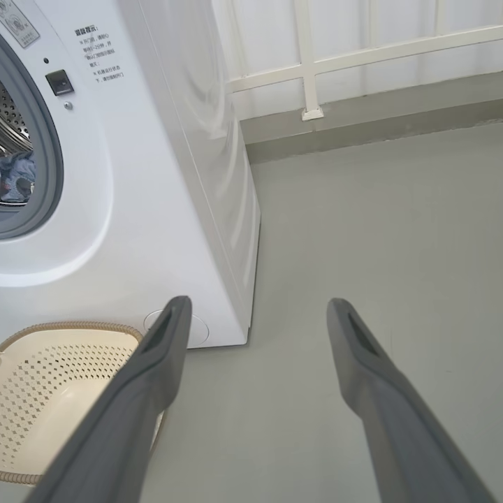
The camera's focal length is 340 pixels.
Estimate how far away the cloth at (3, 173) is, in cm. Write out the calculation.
Actual size ~ 7.0 cm
Edges: (0, 157), (10, 202)
Size in the image = sqrt((10 - 0)**2 + (202 - 157)**2) = 46 px
Distance from the camera = focal length * actual size / size in the image = 340 * 7.0 / 46 = 51.7 cm
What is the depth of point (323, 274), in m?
0.671
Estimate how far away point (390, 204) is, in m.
0.797
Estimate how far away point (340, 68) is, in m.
1.041
